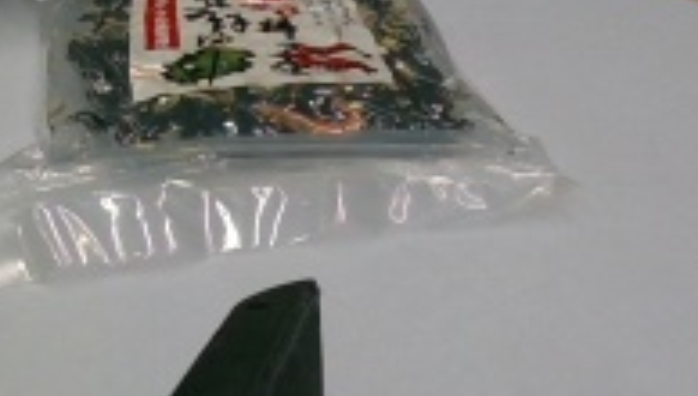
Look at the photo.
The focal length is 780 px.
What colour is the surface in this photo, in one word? Grey
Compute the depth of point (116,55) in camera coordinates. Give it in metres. 0.331
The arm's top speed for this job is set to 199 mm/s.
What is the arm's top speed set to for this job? 199 mm/s
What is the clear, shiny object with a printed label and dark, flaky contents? It is a sealed plastic bag that seems to hold dried food.
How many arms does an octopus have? An octopus has eight arms.
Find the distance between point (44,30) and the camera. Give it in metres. 0.379
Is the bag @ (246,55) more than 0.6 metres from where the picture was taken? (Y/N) N
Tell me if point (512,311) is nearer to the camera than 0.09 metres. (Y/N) N
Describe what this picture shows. A clear plastic packet of dark, flaky contents with a printed label lies on a plain pale surface, with a dark pointed gripper finger at the bottom edge.
